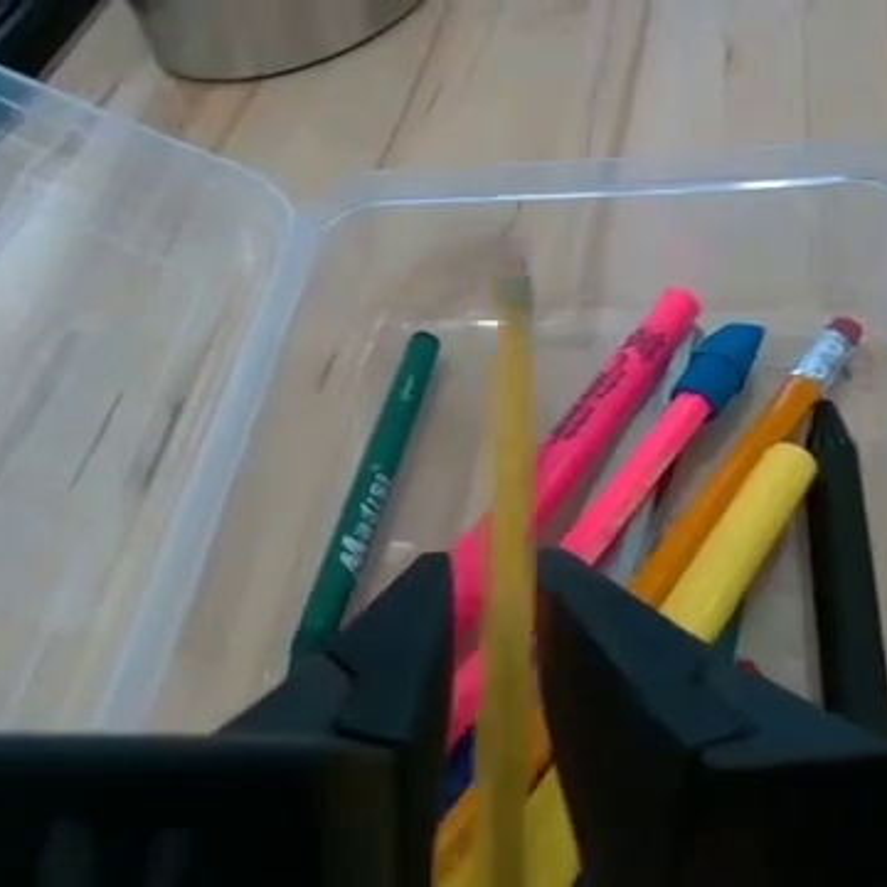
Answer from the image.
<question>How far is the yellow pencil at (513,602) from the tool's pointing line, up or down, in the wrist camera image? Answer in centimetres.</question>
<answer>About 0.9 centimetres down.</answer>
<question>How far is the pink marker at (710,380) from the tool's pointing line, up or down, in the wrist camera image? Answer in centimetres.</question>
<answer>About 1.5 centimetres up.</answer>
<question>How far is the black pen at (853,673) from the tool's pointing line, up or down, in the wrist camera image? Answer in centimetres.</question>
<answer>About 2.2 centimetres down.</answer>
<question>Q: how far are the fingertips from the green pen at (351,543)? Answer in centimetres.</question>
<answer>The gap is 5.9 centimetres.</answer>
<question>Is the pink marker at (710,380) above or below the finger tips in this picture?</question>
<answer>The pink marker at (710,380) appears above the finger tips in the picture.</answer>
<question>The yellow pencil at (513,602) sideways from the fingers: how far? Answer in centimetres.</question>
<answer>0.4 centimetres to the right or so.</answer>
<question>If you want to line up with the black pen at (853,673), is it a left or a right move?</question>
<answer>Looks like right.</answer>
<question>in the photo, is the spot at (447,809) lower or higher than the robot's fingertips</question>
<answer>The spot at (447,809) is lower in the photo.</answer>
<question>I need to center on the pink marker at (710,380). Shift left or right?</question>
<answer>Hmm, right.</answer>
